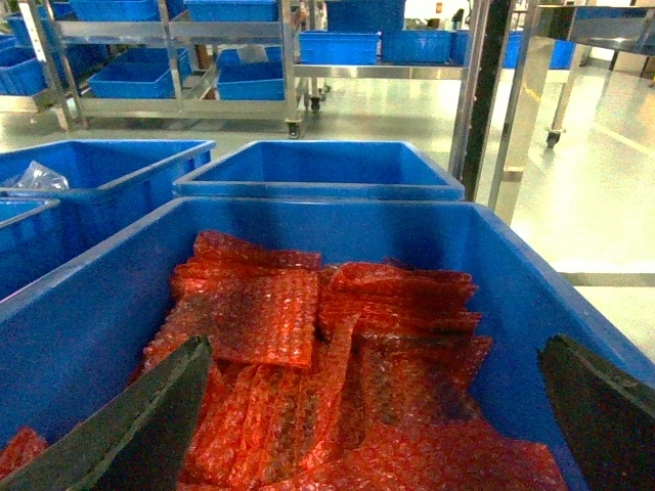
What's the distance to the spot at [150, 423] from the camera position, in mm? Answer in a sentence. From where the picture was taken, the spot at [150, 423] is about 73 millimetres away.
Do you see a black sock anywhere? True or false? false
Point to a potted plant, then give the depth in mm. I can't see the potted plant here.
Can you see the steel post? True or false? true
